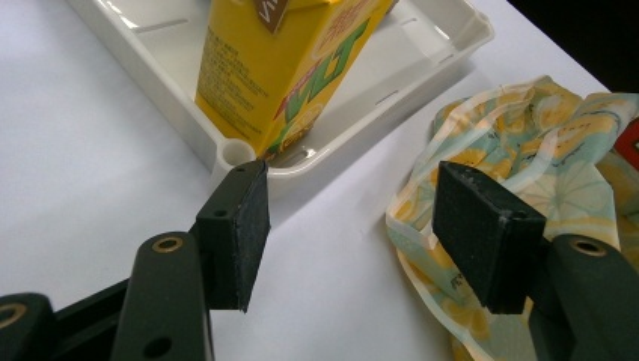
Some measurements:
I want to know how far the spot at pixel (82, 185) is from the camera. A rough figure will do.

The camera is 15 centimeters from the spot at pixel (82, 185).

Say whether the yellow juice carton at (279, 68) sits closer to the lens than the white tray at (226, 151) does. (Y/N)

Y.

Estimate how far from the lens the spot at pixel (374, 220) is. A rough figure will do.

Approximately 20 centimeters.

